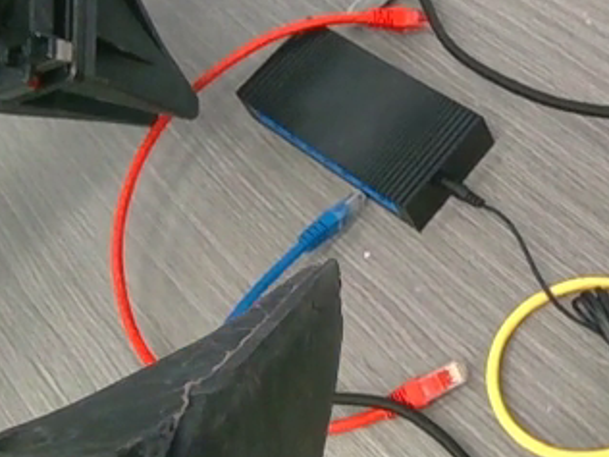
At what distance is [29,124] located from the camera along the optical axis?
595mm

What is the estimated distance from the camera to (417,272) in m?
0.435

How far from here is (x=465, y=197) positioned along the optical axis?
430mm

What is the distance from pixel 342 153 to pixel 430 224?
0.061 metres

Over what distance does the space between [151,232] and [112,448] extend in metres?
0.444

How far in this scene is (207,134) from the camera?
0.532 meters

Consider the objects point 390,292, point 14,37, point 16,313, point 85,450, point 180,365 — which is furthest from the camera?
point 16,313

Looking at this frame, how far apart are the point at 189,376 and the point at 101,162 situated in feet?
1.547

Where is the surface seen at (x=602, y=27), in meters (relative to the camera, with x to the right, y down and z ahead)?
(0.171, -0.116, 0.456)

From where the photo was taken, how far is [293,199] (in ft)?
1.593

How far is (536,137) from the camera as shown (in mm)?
442

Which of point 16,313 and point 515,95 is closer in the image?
point 515,95

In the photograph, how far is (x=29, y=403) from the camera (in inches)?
19.42

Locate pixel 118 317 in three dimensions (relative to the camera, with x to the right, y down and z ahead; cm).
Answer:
(-9.9, 4.8, 49.6)

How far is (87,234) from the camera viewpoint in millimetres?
532

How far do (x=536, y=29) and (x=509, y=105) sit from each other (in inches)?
2.13

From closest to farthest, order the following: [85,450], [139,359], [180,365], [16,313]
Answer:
[85,450], [180,365], [139,359], [16,313]

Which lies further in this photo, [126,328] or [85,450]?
[126,328]

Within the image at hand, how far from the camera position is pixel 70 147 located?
1.873ft

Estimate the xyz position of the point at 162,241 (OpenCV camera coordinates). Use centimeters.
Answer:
(-7.8, 0.7, 50.9)

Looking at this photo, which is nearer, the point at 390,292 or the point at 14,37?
the point at 14,37

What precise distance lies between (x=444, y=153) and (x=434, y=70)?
0.269 feet

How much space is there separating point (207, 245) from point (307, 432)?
372mm
